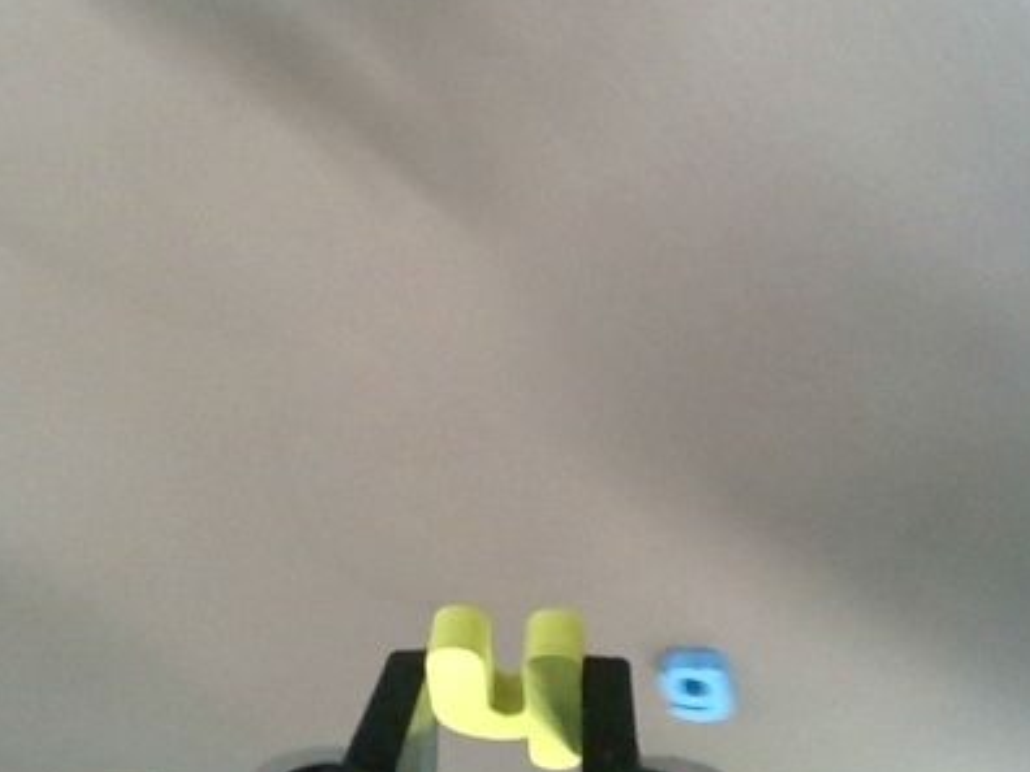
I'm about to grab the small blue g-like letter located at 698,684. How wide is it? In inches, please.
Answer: 1.1
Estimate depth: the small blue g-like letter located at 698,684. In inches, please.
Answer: 14.7
